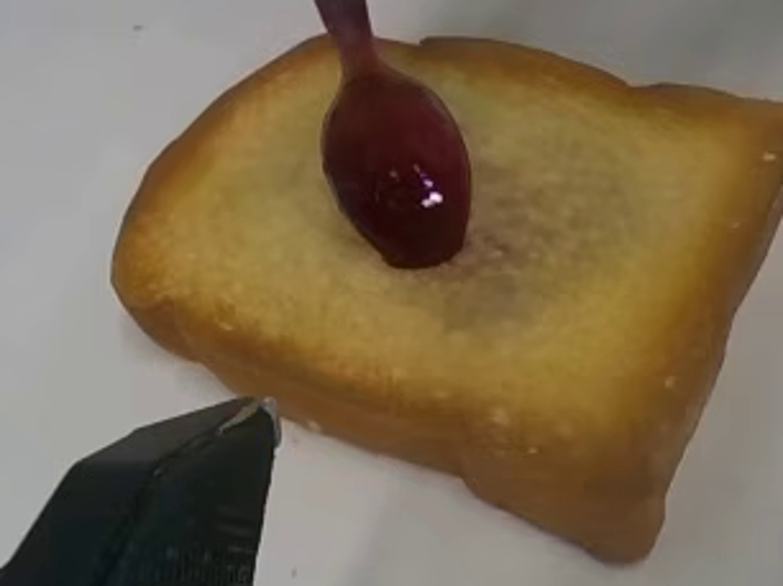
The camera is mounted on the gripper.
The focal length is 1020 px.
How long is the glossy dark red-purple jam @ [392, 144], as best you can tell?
42 mm.
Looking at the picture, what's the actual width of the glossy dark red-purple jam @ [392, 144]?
28 mm.
